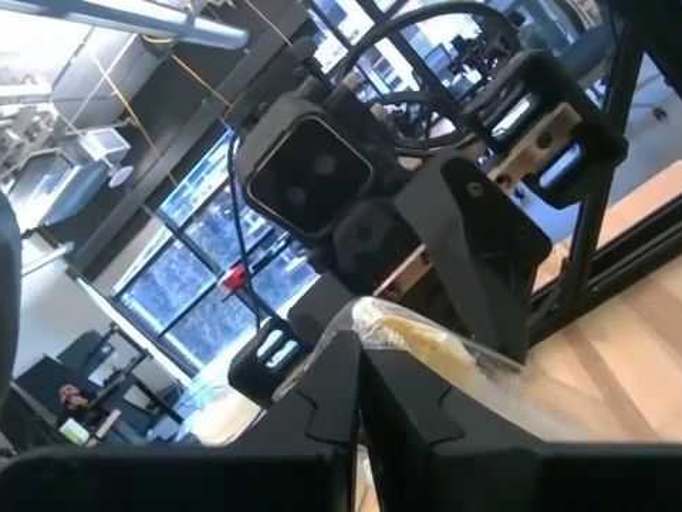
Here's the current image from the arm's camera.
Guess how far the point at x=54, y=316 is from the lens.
4411 millimetres
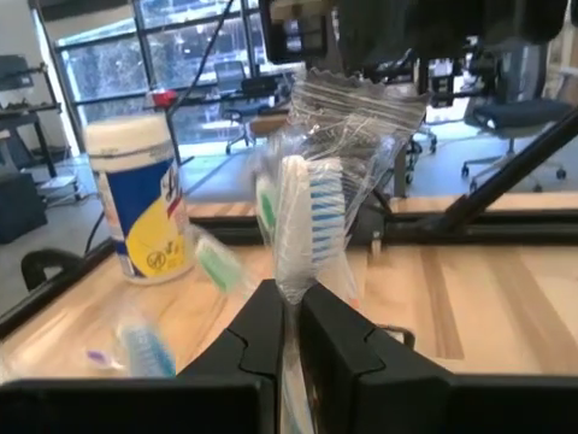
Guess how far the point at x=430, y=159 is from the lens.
3826 millimetres
